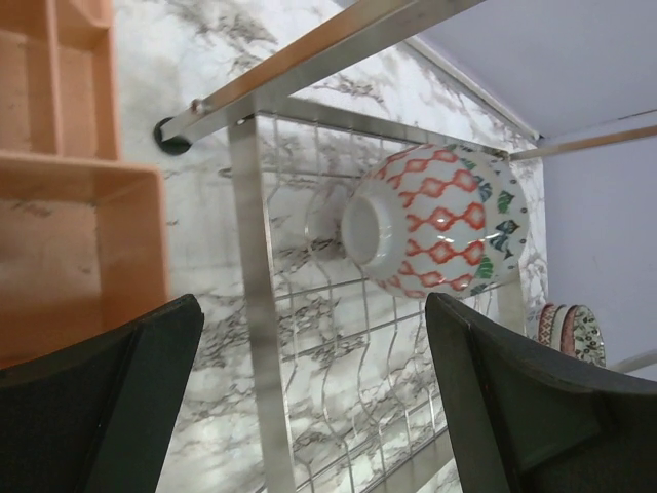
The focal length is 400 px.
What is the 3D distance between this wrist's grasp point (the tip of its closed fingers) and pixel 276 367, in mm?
85

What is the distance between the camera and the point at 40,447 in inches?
2.62

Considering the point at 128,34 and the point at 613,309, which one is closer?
the point at 128,34

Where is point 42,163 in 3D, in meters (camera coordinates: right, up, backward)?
(-0.108, 0.033, -0.148)

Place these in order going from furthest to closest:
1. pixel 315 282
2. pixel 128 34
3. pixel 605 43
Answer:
pixel 605 43 → pixel 315 282 → pixel 128 34

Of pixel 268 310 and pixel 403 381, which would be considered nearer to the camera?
pixel 268 310

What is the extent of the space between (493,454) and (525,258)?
0.679 meters

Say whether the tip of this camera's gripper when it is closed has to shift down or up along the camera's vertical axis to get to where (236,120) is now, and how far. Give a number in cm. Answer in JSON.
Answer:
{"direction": "up", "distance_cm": 9.0}

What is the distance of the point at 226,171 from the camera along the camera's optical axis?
0.943 ft

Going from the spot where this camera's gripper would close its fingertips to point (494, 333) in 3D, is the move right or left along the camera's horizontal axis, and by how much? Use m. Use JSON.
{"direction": "right", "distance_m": 0.048}

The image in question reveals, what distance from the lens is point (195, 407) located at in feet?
0.857

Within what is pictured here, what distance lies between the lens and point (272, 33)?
32.5 centimetres

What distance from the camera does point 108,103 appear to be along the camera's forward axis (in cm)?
19.9

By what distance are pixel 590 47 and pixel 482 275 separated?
0.460 meters

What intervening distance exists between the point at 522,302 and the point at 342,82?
0.333 meters

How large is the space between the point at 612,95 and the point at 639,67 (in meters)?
0.084

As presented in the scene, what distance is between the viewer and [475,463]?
0.334 ft

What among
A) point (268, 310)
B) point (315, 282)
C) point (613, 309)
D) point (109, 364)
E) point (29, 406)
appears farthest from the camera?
point (613, 309)

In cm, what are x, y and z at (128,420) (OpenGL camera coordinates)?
(-4.9, -4.0, -9.5)

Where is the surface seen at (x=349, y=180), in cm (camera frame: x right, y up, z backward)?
(1.6, 6.8, -38.2)

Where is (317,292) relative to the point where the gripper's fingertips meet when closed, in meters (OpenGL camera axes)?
(-0.005, -0.016, -0.195)

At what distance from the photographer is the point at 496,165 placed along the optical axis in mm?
304

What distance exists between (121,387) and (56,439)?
0.071 ft

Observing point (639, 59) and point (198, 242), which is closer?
point (198, 242)

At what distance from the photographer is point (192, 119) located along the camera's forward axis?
0.220m

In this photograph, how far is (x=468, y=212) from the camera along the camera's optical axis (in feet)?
0.804

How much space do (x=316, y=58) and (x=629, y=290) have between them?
0.801 m
